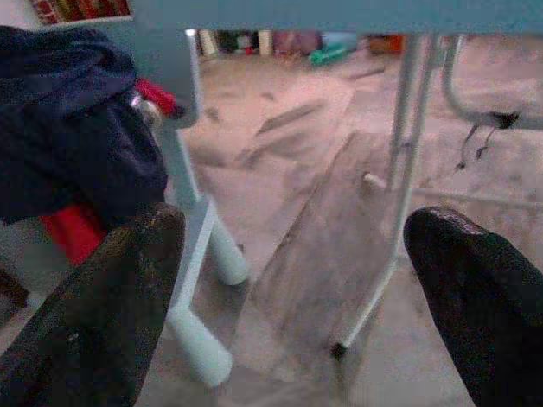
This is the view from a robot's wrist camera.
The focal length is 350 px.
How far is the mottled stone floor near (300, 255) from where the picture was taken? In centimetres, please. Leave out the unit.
96.6
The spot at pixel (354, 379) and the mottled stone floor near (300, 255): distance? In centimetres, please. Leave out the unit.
34.0
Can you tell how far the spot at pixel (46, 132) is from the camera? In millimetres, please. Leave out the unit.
338
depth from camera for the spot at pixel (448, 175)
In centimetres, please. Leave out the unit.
111.7
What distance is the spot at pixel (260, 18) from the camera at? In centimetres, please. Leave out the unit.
21.9
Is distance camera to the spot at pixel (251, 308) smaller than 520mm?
no
